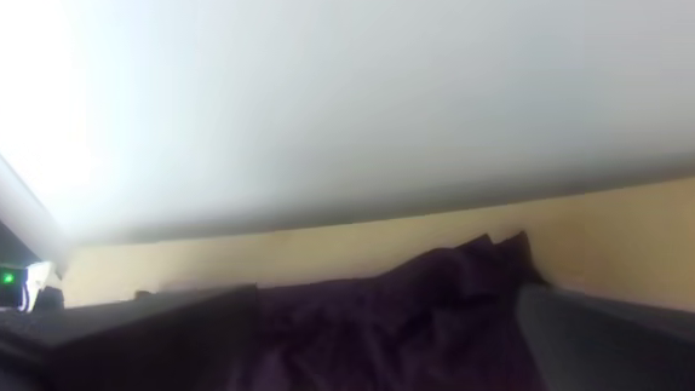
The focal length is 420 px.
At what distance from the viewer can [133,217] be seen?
0.872 metres

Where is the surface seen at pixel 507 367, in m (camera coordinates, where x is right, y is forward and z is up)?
(0.114, 0.268, -0.126)

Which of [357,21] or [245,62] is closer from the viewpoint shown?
[357,21]

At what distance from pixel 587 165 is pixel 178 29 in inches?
23.45

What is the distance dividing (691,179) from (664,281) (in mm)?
147

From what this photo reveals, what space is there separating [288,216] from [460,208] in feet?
0.982

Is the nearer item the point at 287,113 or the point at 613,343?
the point at 613,343

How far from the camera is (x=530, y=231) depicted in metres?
0.408

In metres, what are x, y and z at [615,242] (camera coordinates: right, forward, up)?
(0.266, 0.352, -0.049)

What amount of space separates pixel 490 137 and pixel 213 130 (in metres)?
0.410

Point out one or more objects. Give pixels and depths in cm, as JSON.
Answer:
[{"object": "slightly wrinkled cloth", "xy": [415, 338], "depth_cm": 31.8}]

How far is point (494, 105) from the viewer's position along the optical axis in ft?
1.600

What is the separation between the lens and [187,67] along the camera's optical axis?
0.541 m

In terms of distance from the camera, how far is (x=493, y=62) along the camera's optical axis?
17.55 inches

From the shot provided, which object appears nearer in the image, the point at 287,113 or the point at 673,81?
the point at 673,81

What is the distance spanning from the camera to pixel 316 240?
0.530 meters

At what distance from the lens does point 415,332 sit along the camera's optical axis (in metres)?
0.321

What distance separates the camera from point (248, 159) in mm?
649
